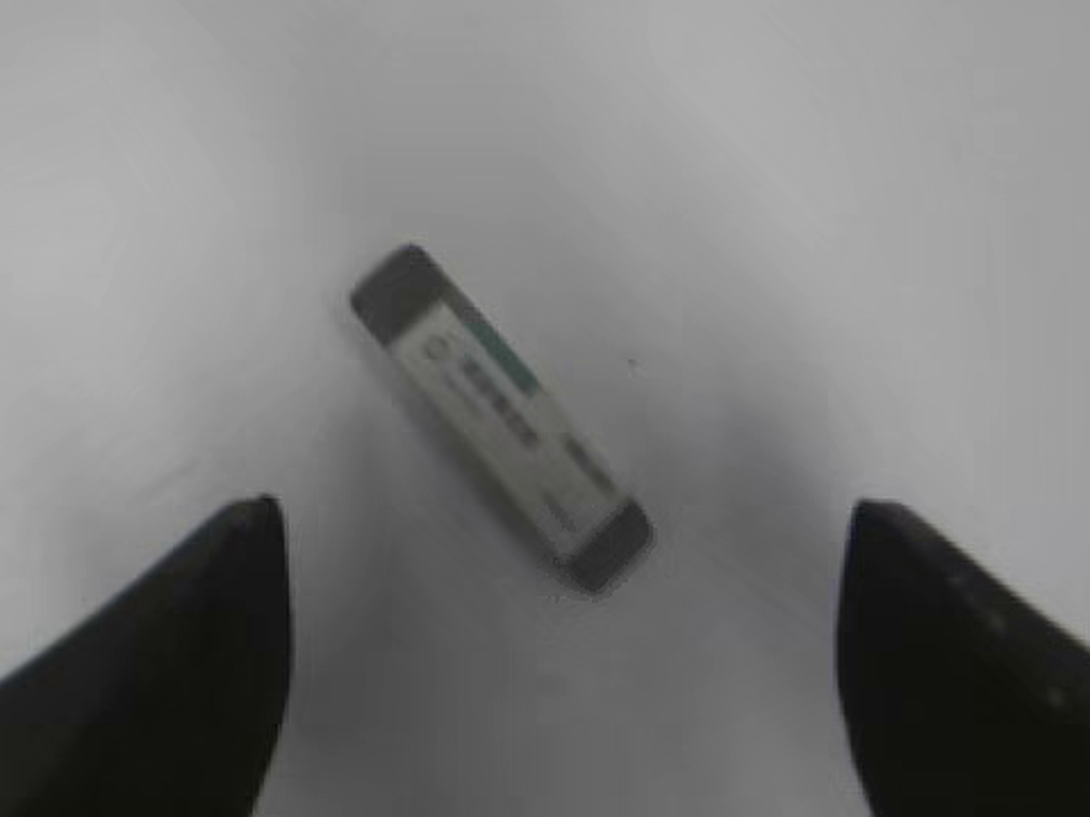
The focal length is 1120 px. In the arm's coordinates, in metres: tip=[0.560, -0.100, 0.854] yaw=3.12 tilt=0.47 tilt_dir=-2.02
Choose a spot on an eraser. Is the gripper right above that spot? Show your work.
Eraser: at (504, 417)
Where the gripper would land: (467, 514)
Gap right in the image: about 0.004 m
Gap up in the image: about 0.016 m
Image right, in the arm's axes = (cos(yaw), sin(yaw)) = (cos(3.12), sin(3.12)) = (-1.000, 0.022)
Image up, in the arm's axes = (-sin(yaw), cos(yaw)) = (-0.022, -1.000)
Move = gap right * image right + gap up * image up = 0.004 * (-1.000, 0.022) + 0.016 * (-0.022, -1.000) = (-0.004, -0.016) m
New position = tip + move = (0.560, -0.100) + (-0.004, -0.016) = (0.556, -0.116) m
Length of the move = sqrt((-0.004)^2 + (-0.016)^2) = 0.016 m
Lined up (within 0.02 m)? 0.016 < 0.02, so yes
